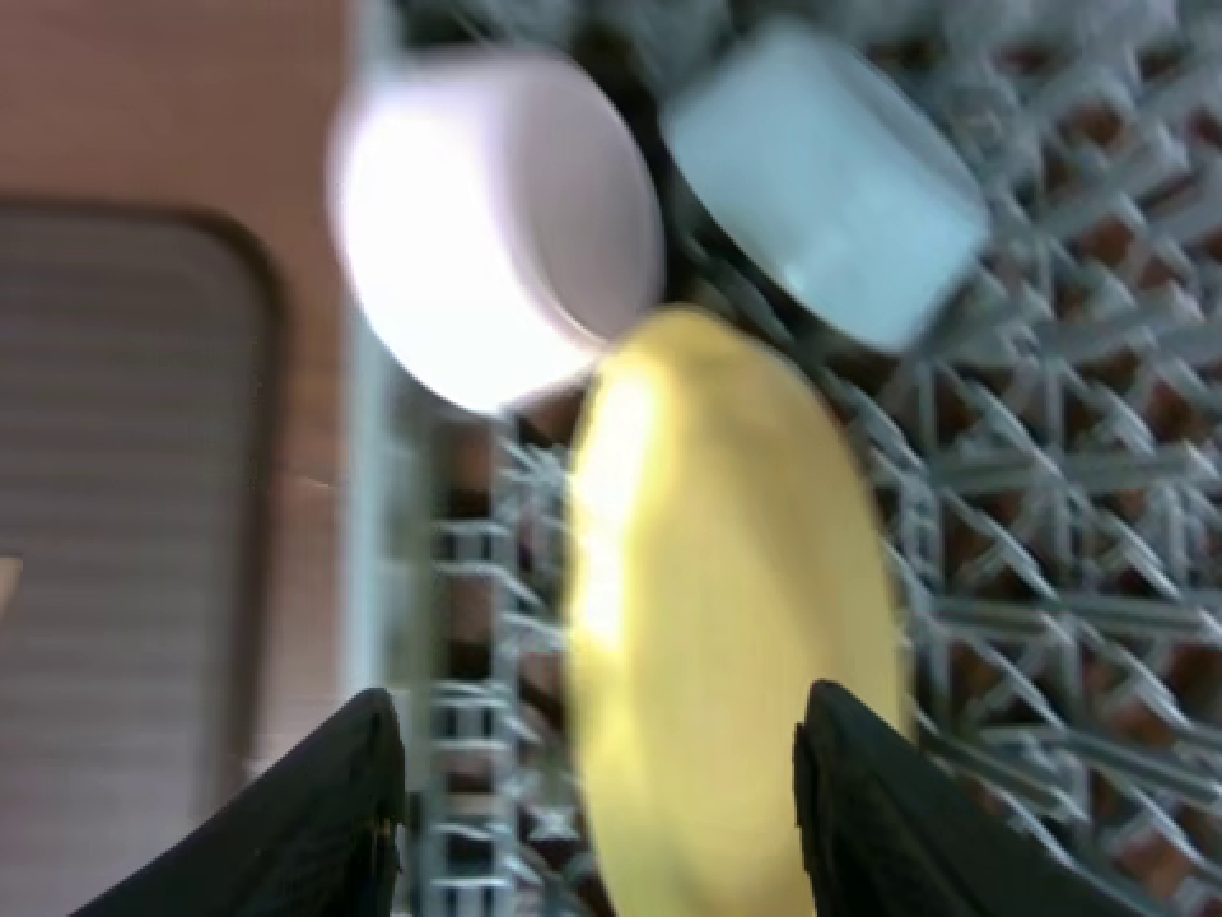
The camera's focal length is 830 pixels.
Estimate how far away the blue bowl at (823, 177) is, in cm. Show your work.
Real size ≈ 11.9 cm
Opposite edges: (716, 65), (950, 300)
Size in pixels = √((950 − 716)² + (300 − 65)²) = 332 px
Depth = focal length × real size / size in pixels = 830 × 11.9 / 332 = 29.8 cm
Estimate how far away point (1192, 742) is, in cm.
33.9
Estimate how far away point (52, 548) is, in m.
0.33
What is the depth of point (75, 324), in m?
0.34
